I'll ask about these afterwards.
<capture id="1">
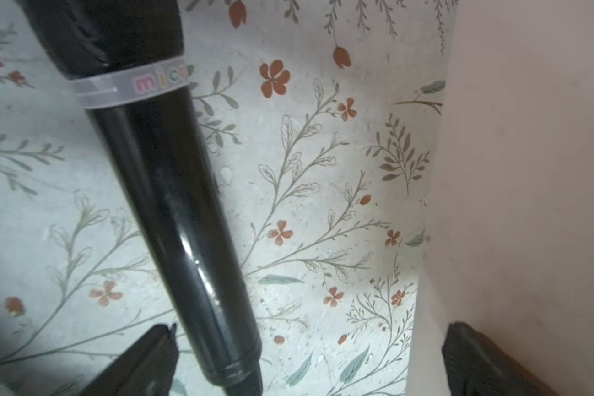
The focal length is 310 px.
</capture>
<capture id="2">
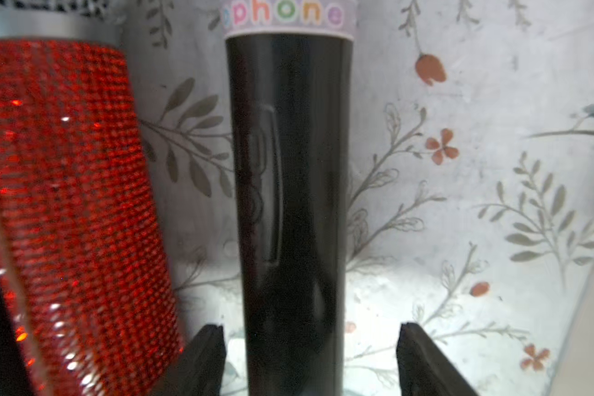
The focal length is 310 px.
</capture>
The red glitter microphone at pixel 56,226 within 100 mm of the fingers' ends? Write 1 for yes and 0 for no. 1
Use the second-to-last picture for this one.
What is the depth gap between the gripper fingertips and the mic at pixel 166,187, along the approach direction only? Approximately 34 mm.
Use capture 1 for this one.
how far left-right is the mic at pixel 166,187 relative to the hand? 55 mm left.
